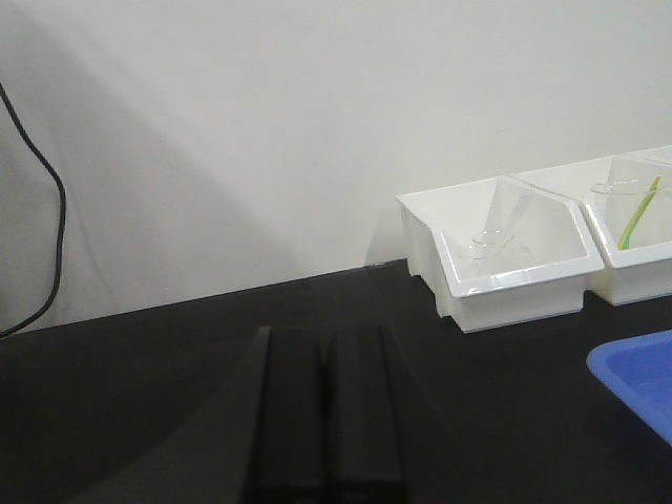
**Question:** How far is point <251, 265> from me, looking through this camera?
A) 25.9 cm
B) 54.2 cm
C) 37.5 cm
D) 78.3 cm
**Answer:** D) 78.3 cm

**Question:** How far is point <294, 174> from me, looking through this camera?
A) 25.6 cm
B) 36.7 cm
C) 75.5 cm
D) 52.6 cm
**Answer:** C) 75.5 cm

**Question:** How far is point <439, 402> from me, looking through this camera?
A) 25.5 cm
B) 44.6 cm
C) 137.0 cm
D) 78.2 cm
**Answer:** B) 44.6 cm

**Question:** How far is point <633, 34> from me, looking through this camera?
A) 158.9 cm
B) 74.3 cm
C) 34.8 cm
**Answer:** B) 74.3 cm

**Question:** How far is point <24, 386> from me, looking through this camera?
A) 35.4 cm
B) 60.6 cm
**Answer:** B) 60.6 cm

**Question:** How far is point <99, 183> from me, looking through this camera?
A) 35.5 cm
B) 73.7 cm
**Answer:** B) 73.7 cm

